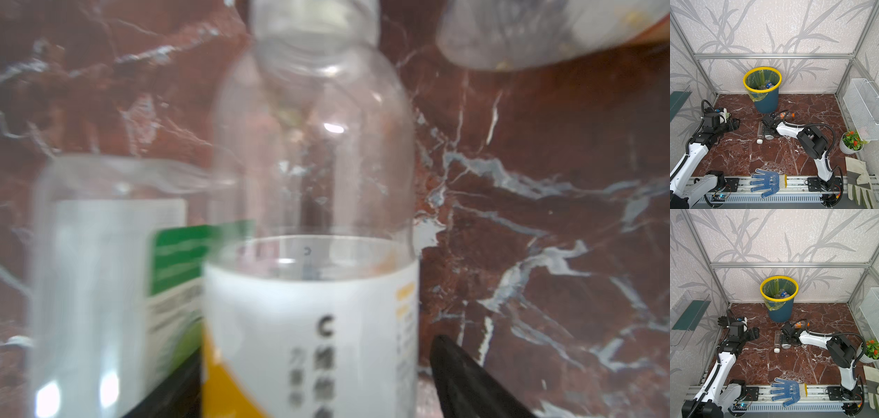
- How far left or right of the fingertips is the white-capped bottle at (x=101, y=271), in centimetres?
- From here, 5.9 centimeters left.
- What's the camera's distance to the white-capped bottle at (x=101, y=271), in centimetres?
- The depth is 6.3 centimeters.
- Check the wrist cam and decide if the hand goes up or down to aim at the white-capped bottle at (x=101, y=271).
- Up, toward the white-capped bottle at (x=101, y=271).
